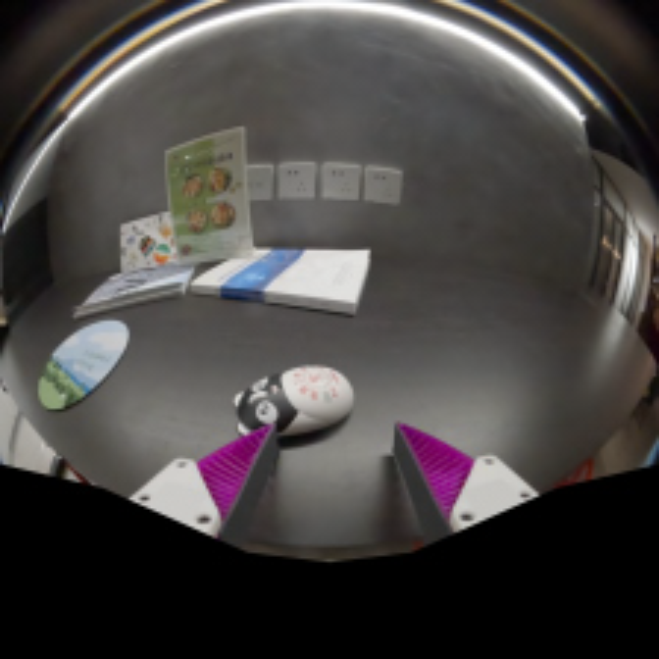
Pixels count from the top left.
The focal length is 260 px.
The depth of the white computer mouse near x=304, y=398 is 19 cm.
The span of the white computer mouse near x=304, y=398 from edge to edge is 5 cm.
